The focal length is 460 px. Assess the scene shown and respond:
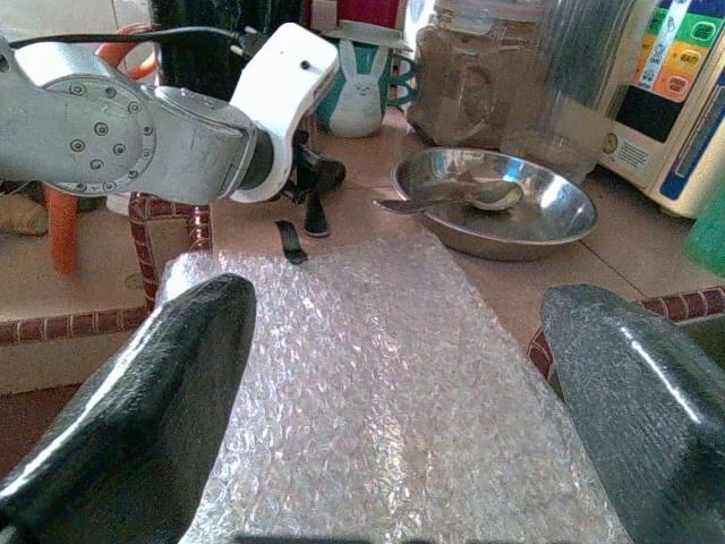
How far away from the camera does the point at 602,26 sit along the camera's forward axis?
0.388 meters

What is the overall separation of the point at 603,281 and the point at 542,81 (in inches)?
8.68

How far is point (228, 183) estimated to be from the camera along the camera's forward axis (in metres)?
0.273

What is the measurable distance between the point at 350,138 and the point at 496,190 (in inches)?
7.48

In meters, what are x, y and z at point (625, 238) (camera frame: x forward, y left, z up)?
(0.381, -0.221, 0.023)

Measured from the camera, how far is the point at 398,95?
53.6cm

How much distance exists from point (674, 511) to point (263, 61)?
0.995 ft

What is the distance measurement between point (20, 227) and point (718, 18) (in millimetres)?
659

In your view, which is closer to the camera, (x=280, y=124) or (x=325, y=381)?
(x=325, y=381)

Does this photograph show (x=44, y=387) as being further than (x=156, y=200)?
Yes

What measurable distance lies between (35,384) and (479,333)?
1.339 ft

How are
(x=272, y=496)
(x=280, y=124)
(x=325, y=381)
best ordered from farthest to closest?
(x=280, y=124)
(x=325, y=381)
(x=272, y=496)

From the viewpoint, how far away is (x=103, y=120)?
0.210 m

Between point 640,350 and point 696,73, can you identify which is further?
point 696,73

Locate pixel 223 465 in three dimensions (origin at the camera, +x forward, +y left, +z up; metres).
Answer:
(0.177, 0.055, -0.078)

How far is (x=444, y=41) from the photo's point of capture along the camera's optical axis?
0.449m

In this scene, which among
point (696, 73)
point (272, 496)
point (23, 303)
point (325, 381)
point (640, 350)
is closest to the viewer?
point (640, 350)

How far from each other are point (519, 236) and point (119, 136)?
0.290 metres

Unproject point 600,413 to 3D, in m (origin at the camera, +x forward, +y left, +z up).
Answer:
(0.078, -0.041, -0.025)

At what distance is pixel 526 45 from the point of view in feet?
1.416

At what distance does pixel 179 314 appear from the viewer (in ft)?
0.240

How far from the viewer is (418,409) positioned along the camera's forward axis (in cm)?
20.1

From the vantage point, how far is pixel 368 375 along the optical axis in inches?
8.45
